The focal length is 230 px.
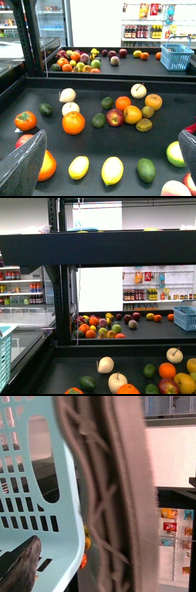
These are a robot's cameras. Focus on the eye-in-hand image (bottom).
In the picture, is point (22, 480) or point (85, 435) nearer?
point (85, 435)

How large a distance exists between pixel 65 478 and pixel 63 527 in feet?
0.223

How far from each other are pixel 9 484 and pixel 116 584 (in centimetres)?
25.3

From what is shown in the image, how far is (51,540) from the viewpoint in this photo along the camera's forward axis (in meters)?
0.311

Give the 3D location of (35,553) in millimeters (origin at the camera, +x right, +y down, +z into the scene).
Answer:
(-27, 26, 98)

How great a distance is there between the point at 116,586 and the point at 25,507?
0.801ft

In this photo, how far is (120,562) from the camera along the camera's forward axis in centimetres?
8.1

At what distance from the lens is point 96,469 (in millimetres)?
77

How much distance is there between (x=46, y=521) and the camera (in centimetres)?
30.4

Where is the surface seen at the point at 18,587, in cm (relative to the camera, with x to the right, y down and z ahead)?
(-2.9, 3.4, 8.1)

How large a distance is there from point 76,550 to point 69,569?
0.116 feet

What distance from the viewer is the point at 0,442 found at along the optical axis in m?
0.280

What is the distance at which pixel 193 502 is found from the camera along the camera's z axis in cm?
63.3

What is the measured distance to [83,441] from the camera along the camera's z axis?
7.6 cm

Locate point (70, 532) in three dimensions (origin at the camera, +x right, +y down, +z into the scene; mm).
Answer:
(-36, 51, 301)

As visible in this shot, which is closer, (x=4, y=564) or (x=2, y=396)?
(x=4, y=564)

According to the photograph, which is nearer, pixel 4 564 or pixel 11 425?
pixel 4 564

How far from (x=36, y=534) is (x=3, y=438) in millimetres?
132

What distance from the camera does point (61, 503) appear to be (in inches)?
11.45

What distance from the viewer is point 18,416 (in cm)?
26.1
